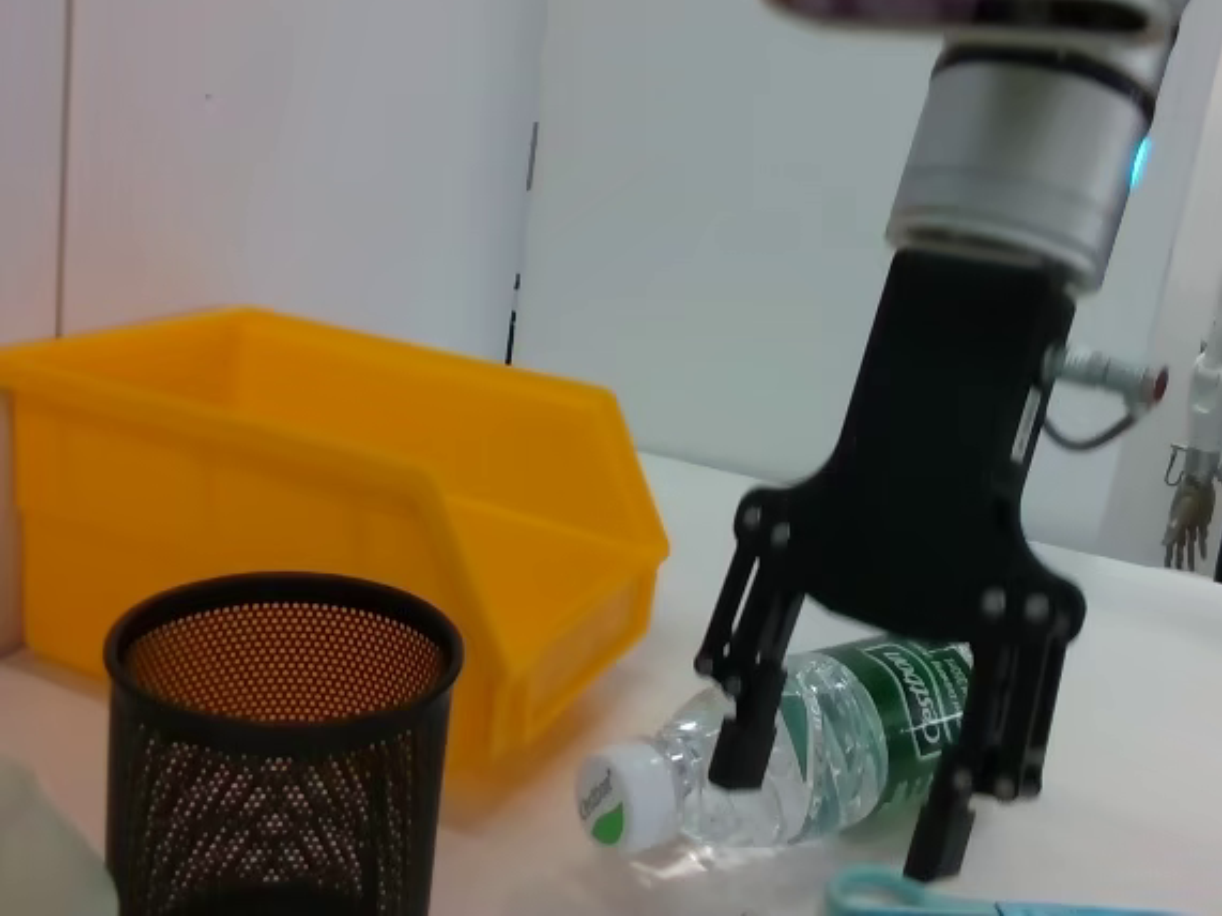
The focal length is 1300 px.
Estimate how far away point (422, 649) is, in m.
0.343
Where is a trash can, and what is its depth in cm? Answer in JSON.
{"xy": [283, 700], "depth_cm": 35.7}
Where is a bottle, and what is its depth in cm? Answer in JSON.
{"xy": [867, 722], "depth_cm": 43.5}
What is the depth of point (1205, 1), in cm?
72.7
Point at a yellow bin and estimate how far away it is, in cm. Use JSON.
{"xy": [197, 446], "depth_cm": 43.6}
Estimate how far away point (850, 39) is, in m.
0.785
